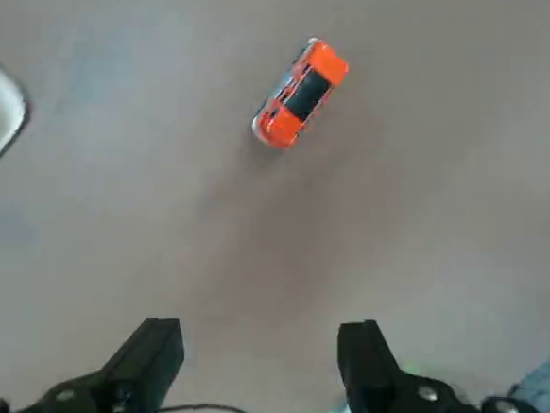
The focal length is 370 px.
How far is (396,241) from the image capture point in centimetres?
52.4

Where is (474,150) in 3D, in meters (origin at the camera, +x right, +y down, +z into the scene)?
(0.276, -0.077, 0.495)

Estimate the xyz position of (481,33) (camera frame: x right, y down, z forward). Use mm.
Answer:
(255, -214, 443)

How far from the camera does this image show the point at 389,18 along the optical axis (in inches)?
16.56

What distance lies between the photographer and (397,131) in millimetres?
468

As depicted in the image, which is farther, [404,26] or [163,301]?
[163,301]

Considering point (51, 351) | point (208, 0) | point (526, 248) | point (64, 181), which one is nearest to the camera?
point (208, 0)

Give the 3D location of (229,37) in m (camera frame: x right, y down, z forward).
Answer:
(-0.050, -0.185, 0.402)

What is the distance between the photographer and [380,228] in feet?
1.68

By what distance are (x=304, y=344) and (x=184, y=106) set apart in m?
0.39

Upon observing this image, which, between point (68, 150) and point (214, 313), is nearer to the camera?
point (68, 150)

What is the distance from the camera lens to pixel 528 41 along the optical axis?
455 millimetres

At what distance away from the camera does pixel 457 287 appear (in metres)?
0.57

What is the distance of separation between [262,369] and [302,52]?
45.8 centimetres

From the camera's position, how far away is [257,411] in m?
0.59

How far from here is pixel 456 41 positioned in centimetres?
44.2

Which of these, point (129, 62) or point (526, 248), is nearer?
point (129, 62)

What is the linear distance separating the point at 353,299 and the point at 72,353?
15.88 inches

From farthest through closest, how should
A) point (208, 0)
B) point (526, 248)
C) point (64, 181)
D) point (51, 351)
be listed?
point (526, 248)
point (51, 351)
point (64, 181)
point (208, 0)

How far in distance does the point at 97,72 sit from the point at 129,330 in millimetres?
332

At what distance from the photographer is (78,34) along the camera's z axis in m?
0.38

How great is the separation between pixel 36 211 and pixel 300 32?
36.6 centimetres

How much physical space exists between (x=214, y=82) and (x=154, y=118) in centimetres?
7.9
